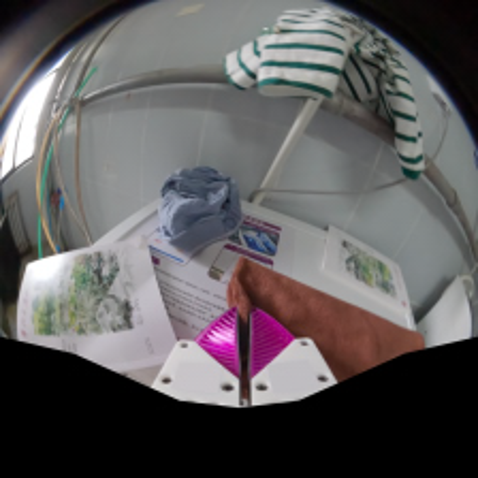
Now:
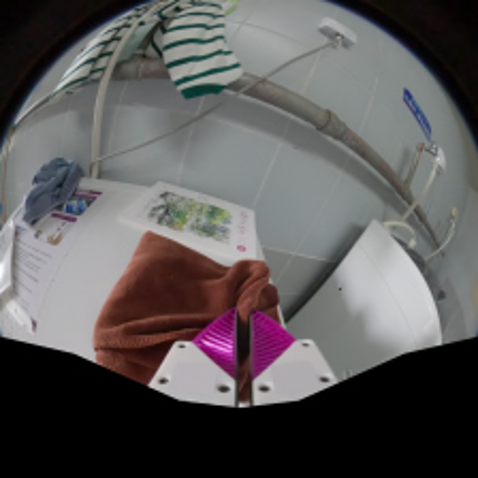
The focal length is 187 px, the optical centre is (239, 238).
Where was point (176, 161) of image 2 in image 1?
[349, 209]
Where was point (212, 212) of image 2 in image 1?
[380, 267]
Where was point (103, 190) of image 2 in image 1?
[280, 226]
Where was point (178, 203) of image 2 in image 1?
[359, 256]
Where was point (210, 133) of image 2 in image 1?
[382, 190]
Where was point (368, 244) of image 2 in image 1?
[450, 296]
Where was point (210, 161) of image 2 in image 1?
[376, 215]
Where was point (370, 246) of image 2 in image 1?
[451, 298]
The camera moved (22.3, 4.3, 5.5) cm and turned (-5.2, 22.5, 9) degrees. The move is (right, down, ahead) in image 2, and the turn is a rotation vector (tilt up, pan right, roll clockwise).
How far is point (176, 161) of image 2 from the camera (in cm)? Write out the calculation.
Match in image 1: (349, 209)
Lens distortion: too large to triangulate
Estimated depth ≈ 38.0 cm
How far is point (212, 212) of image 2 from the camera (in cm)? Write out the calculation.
Match in image 1: (380, 267)
Lens distortion: too large to triangulate
Estimated depth ≈ 36.3 cm
